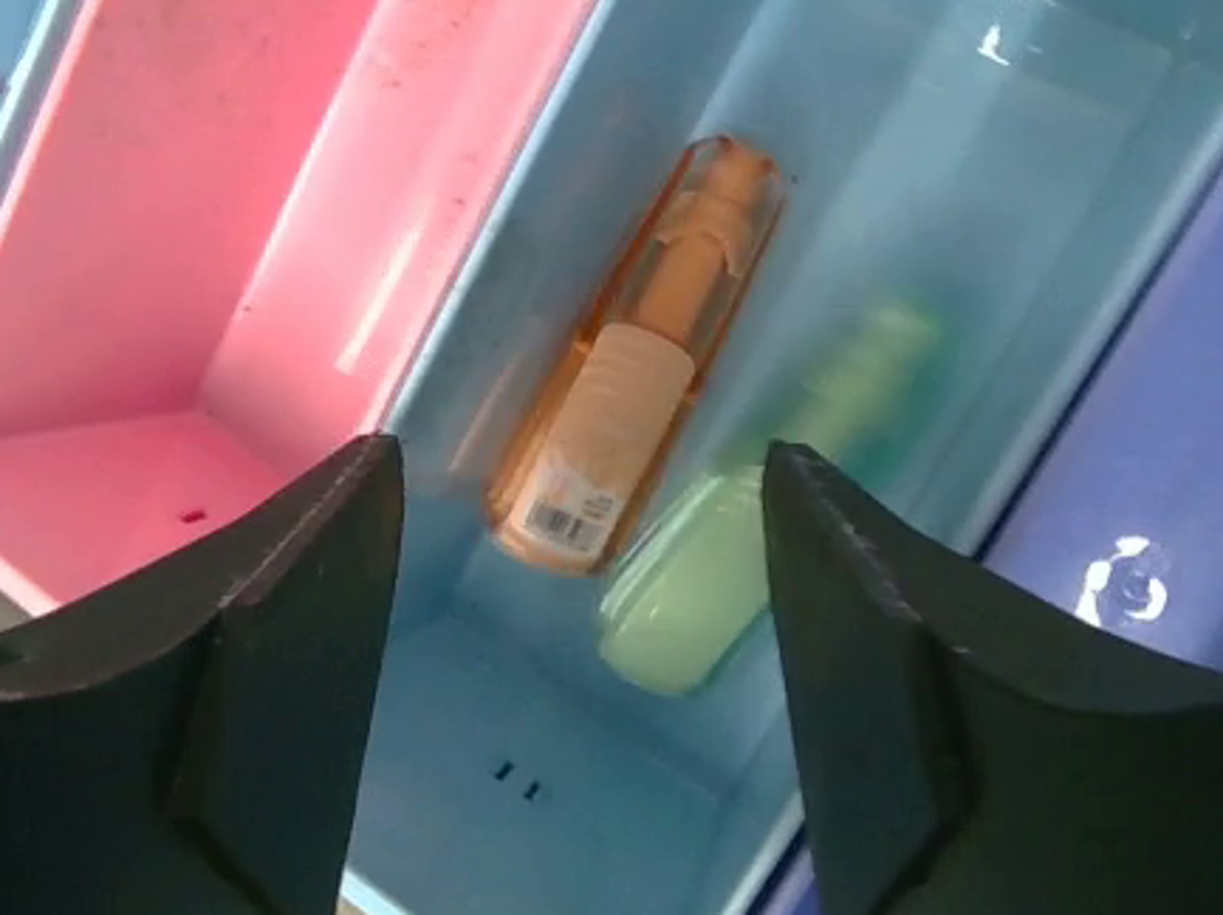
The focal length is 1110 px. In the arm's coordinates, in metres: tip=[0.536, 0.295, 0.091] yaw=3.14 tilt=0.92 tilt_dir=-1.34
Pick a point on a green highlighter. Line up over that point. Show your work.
Green highlighter: pixel (690, 591)
Going straight down, the gripper lands at: (663, 432)
Offset right in the picture ≈ 0.005 m
Offset up in the picture ≈ -0.029 m
Picture right, in the arm's axes = (cos(yaw), sin(yaw)) = (cos(3.14), sin(3.14)) = (-1.000, 0.002)
Picture up, in the arm's axes = (-sin(yaw), cos(yaw)) = (-0.002, -1.000)
Move = offset right * picture right + offset up * picture up = 0.005 * (-1.000, 0.002) + (-0.029) * (-0.002, -1.000) = (-0.005, 0.029) m
Goal = tip + move = (0.536, 0.295) + (-0.005, 0.029) = (0.531, 0.324) m
Length of the move = sqrt((-0.005)^2 + 0.029^2) = 0.029 m
Already lined up (within 0.02 m)? 0.029 >= 0.02, so no
